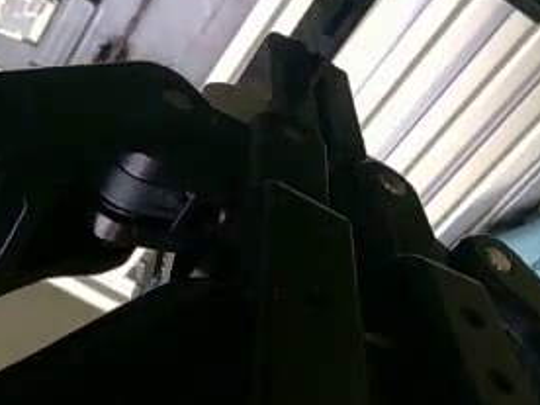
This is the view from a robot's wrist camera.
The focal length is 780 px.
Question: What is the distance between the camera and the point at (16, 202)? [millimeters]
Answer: I'd say 90 millimeters.

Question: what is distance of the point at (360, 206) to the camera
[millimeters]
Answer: 117 millimeters or so.

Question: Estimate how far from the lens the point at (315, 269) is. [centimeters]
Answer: 8.6 centimeters from the camera.

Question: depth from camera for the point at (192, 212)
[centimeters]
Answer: 10.9 centimeters, roughly.

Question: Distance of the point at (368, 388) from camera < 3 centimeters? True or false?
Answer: false

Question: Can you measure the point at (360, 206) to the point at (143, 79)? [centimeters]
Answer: Looks like 3.7 centimeters.

